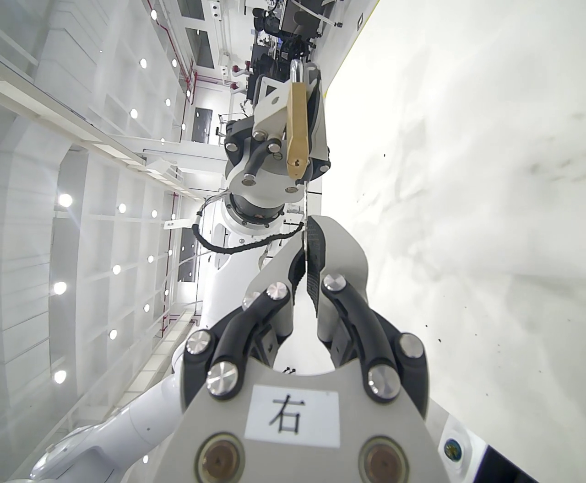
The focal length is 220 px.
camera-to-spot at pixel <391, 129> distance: 0.32 metres
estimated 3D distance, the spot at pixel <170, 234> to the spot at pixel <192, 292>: 1.89 metres
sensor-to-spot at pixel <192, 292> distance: 6.56 metres
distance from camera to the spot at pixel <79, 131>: 2.91 metres
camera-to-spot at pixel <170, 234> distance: 6.35 metres
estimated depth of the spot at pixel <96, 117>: 3.36 metres
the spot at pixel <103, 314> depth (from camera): 3.98 metres
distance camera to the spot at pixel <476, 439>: 0.45 metres
